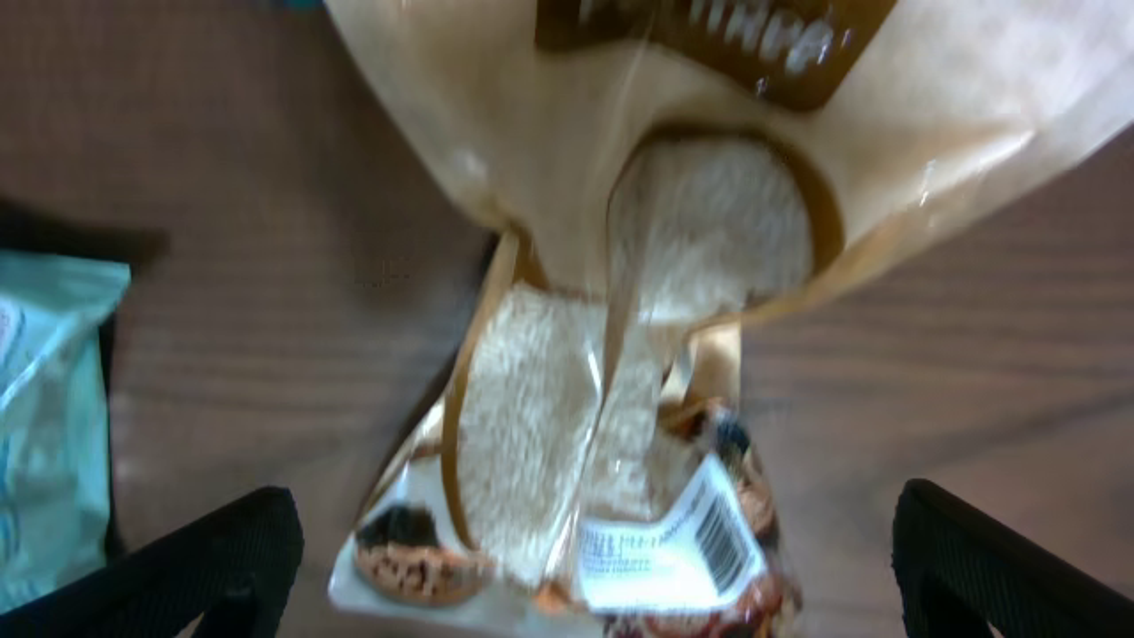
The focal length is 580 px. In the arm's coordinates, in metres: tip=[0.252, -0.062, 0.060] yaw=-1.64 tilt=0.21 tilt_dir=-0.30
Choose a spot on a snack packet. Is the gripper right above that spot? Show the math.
Snack packet: at (711, 151)
Spot straight below the gripper: (557, 415)
Offset right in the picture ≈ 0.033 m
Offset up in the picture ≈ 0.061 m
Picture right, in the arm's axes = (cos(yaw), sin(yaw)) = (cos(-1.64), sin(-1.64)) = (-0.069, -0.998)
Picture up, in the arm's axes = (-sin(yaw), cos(yaw)) = (0.998, -0.069)
Move = offset right × picture right + offset up × picture up = 0.033 × (-0.069, -0.998) + 0.061 × (0.998, -0.069) = (0.059, -0.037) m
Target = tip + move = (0.252, -0.062) + (0.059, -0.037) = (0.311, -0.099) m
Length of the move = √(0.059² + (-0.037)²) = 0.070 m
Lined up (within 0.02 m)? 0.070 ≥ 0.02, so no
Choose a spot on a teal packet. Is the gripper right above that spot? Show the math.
Teal packet: at (61, 291)
Spot straight below the gripper: (557, 415)
Offset right in the picture ≈ -0.117 m
Offset up in the picture ≈ 0.028 m
Picture right, in the arm's axes = (cos(yaw), sin(yaw)) = (cos(-1.64), sin(-1.64)) = (-0.069, -0.998)
Picture up, in the arm's axes = (-sin(yaw), cos(yaw)) = (0.998, -0.069)
Move = offset right × picture right + offset up × picture up = -0.117 × (-0.069, -0.998) + 0.028 × (0.998, -0.069) = (0.036, 0.115) m
Target = tip + move = (0.252, -0.062) + (0.036, 0.115) = (0.288, 0.053) m
Length of the move = √(0.036² + 0.115²) = 0.121 m
Lined up (within 0.02 m)? 0.121 ≥ 0.02, so no
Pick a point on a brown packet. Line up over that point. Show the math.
Brown packet: at (924, 103)
Spot straight below the gripper: (557, 415)
Offset right in the picture ≈ 0.072 m
Offset up in the picture ≈ 0.071 m
Picture right, in the arm's axes = (cos(yaw), sin(yaw)) = (cos(-1.64), sin(-1.64)) = (-0.069, -0.998)
Picture up, in the arm's axes = (-sin(yaw), cos(yaw)) = (0.998, -0.069)
Move = offset right × picture right + offset up × picture up = 0.072 × (-0.069, -0.998) + 0.071 × (0.998, -0.069) = (0.066, -0.077) m
Target = tip + move = (0.252, -0.062) + (0.066, -0.077) = (0.318, -0.139) m
Length of the move = √(0.066² + (-0.077)²) = 0.101 m
Lined up already (within 0.02 m)? 0.101 ≥ 0.02, so no
